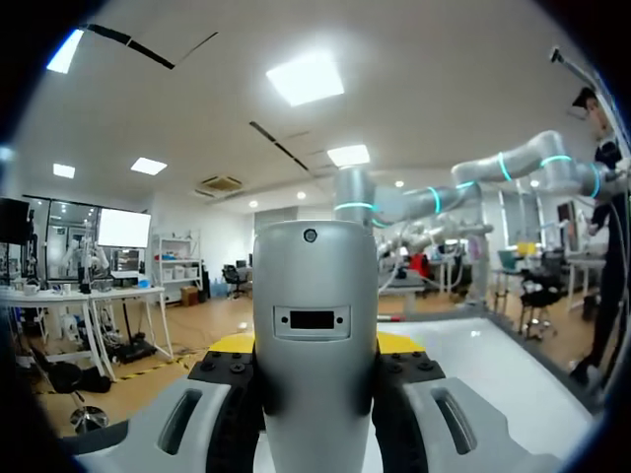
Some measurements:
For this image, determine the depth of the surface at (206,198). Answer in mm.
about 4675 mm
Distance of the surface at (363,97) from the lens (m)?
about 1.844 m
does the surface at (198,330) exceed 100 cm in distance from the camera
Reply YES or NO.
YES
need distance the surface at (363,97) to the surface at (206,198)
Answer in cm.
about 442.4 cm
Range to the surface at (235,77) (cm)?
about 138.4 cm
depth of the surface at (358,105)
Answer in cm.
about 200.2 cm
